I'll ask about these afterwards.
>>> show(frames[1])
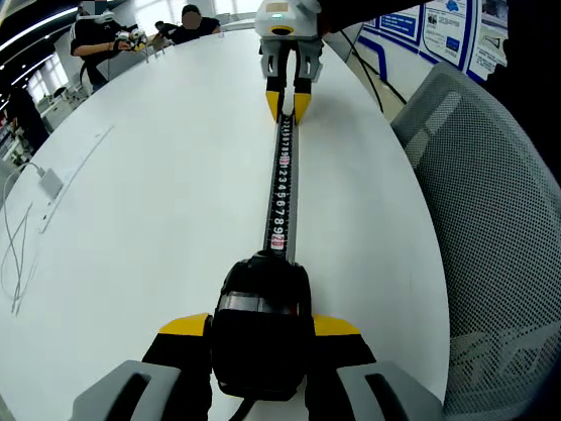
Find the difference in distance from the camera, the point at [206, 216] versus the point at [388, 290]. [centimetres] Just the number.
4.6
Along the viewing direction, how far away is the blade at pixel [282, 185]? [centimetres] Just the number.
22.2
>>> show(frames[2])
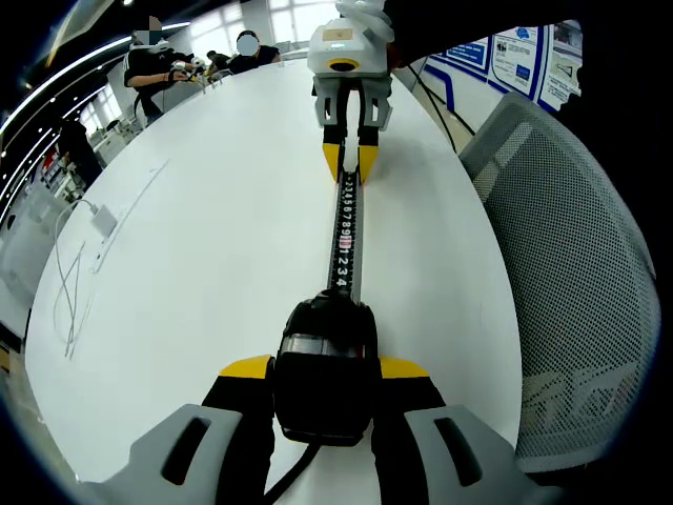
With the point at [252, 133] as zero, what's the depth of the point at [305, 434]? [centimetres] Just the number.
-29.8
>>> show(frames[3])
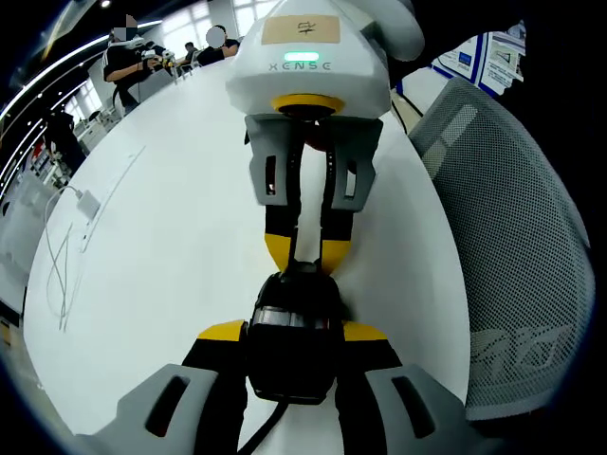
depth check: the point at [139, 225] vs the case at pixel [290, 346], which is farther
point at [139, 225]
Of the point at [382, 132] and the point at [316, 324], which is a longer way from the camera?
point at [382, 132]
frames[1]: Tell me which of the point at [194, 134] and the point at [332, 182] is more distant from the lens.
point at [194, 134]
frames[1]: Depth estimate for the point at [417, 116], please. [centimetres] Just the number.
26.1
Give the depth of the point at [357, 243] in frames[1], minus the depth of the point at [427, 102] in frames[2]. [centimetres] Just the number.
-203.6
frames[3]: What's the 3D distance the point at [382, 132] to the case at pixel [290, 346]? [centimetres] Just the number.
34.3
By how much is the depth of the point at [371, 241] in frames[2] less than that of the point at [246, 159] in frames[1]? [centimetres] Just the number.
4.3
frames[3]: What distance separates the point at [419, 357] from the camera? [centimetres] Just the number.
13.2
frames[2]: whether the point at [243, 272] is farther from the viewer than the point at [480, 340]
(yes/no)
yes
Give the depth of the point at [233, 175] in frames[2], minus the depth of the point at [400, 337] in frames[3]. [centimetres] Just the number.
15.1
